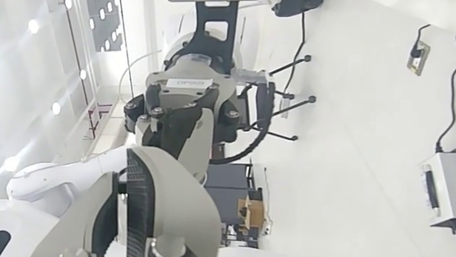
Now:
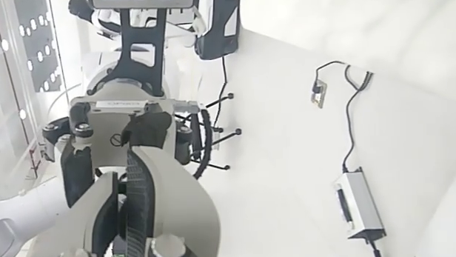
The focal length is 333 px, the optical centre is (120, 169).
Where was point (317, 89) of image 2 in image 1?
[416, 53]
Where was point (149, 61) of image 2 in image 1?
[222, 35]
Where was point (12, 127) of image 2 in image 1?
[72, 86]
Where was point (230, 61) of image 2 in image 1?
[311, 18]
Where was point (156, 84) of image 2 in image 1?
[227, 57]
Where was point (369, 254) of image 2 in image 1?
[454, 246]
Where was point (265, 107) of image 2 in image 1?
[347, 72]
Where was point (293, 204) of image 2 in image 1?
[368, 183]
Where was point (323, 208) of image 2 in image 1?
[405, 190]
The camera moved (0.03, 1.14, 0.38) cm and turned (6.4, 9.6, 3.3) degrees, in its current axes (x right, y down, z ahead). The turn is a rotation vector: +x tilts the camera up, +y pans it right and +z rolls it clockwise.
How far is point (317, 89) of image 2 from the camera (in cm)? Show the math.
Same point in image 1: (416, 53)
Lens distortion: small
With the camera's turn undone = (416, 53) rotated by (-6.4, -9.6, -3.3) degrees = (316, 91)
Disparity in y = 91 - 89 = 2 px, too small to triangulate
Depth by eye ~ 168.2 cm
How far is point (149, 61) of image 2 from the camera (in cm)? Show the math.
Same point in image 1: (222, 35)
Lens distortion: small
With the camera's turn undone = (222, 35) rotated by (-6.4, -9.6, -3.3) degrees = (155, 77)
Disparity in y = 77 - 61 = 16 px
Pixels from centre = 77 - 169 = -92 px
Depth = (focal length * move down - pixels from centre * move ahead) / disparity = (333 * 1.14 - (-92) * 0.38) / 16 = (379.62 - (-34.96)) / 16 = 414.58 / 16 = 25.9 cm
